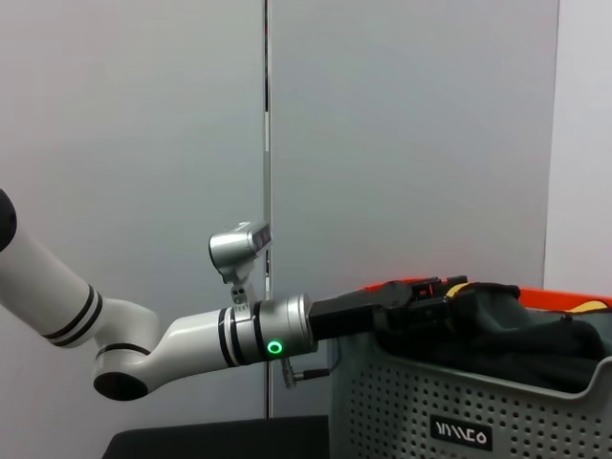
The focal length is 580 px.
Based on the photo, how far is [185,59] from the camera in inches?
28.13

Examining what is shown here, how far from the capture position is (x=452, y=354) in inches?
19.70

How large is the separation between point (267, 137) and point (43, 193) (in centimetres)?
28.1

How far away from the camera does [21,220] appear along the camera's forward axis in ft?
2.30

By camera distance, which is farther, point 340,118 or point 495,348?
point 340,118

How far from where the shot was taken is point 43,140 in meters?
0.71

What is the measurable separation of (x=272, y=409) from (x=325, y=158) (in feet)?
1.10

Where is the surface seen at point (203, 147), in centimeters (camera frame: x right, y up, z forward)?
(-13.7, 10.5, 72.5)

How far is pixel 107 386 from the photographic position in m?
0.50

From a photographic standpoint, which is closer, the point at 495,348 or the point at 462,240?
the point at 495,348

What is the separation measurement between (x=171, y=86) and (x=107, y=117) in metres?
0.09

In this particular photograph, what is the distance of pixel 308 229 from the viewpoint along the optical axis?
0.75 m

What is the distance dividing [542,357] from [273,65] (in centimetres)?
46.4

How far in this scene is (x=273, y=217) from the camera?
745 millimetres

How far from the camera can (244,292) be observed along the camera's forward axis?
517 millimetres

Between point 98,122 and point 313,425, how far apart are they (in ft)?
1.50

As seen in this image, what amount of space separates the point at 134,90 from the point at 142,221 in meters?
0.16

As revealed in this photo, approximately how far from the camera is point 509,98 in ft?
2.61

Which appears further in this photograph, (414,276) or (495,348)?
(414,276)

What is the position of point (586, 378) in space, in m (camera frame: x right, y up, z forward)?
(0.205, -0.110, 0.438)

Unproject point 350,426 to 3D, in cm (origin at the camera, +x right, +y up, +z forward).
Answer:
(3.7, -19.3, 57.4)
